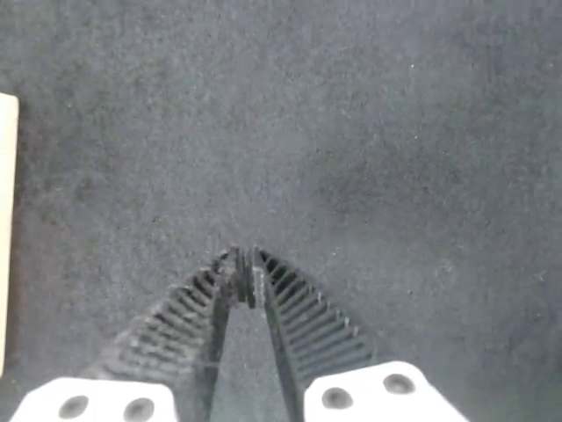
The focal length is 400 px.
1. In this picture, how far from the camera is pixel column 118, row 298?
17.6 centimetres
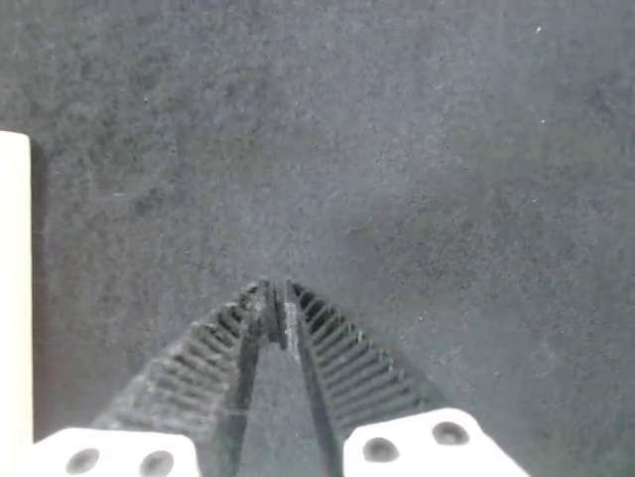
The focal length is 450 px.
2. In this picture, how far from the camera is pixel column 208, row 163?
16.2 centimetres
